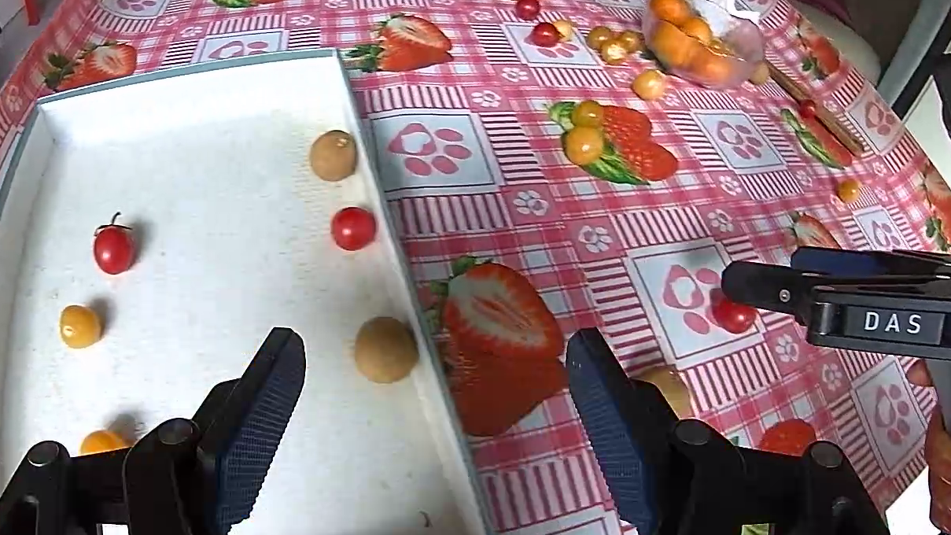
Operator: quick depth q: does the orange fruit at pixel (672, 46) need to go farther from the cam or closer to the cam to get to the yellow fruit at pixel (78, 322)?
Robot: Closer.
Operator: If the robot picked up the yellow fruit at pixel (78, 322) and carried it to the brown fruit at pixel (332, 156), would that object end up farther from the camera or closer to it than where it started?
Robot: Farther.
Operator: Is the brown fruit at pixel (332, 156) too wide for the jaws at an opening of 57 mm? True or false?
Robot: False.
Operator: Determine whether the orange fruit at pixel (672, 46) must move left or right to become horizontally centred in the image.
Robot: Left.
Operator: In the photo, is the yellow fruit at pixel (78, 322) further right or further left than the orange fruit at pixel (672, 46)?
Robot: Left.
